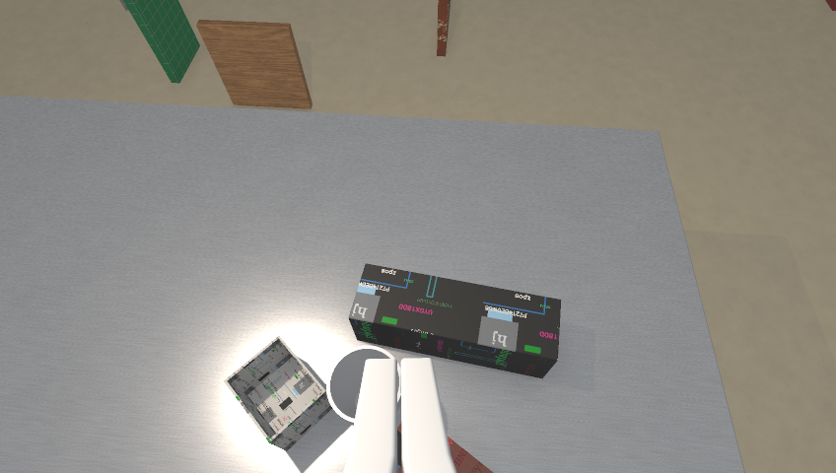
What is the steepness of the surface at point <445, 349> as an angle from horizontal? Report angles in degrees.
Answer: 90
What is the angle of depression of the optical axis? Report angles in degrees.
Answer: 58
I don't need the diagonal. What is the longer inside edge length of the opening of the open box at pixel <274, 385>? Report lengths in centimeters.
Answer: 7.3
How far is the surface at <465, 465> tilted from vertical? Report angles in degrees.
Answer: 50
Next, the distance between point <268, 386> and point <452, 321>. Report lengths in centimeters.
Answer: 21.7
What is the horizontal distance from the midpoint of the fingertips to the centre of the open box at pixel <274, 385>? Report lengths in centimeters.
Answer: 15.8
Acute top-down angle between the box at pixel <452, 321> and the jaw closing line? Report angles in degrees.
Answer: 14
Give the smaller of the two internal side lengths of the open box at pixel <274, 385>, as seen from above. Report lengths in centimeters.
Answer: 6.1
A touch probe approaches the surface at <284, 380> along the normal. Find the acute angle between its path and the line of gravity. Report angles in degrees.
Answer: 0
